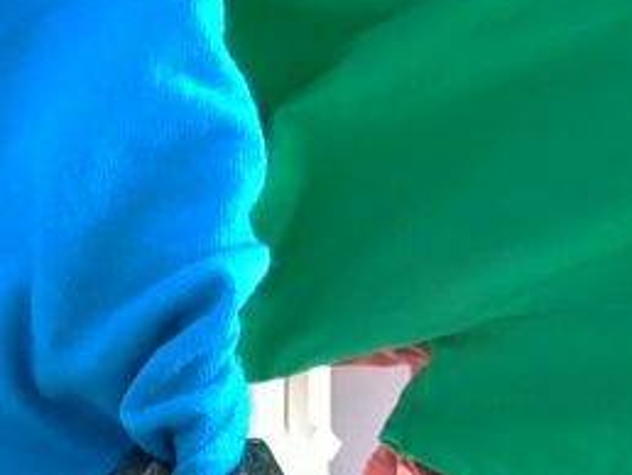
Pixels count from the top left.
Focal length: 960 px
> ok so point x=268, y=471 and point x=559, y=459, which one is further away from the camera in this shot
point x=559, y=459
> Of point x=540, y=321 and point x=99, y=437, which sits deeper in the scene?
point x=540, y=321
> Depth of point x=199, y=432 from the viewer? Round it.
0.12 meters
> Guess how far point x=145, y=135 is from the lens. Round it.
0.13 meters
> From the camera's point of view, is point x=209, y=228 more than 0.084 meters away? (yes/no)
yes
